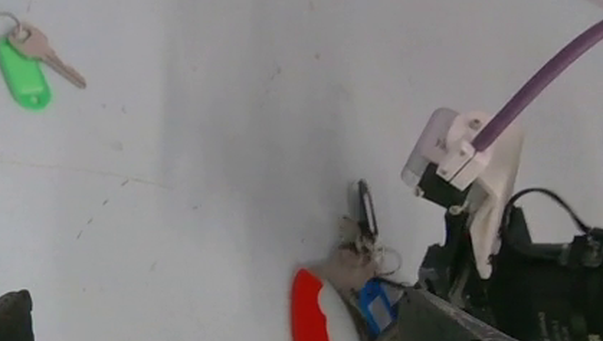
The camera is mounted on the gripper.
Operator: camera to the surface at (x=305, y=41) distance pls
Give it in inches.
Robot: The camera is 20.4 inches from the surface at (x=305, y=41).
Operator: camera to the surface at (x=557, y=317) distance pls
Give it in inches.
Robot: The camera is 12.4 inches from the surface at (x=557, y=317).
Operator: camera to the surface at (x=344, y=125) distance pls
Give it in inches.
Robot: The camera is 19.8 inches from the surface at (x=344, y=125).
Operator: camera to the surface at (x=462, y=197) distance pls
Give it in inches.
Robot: The camera is 11.9 inches from the surface at (x=462, y=197).
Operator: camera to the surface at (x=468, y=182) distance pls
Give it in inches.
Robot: The camera is 11.6 inches from the surface at (x=468, y=182).
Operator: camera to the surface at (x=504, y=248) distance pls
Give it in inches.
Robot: The camera is 13.0 inches from the surface at (x=504, y=248).
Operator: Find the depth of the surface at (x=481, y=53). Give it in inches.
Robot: Estimated at 26.2 inches.
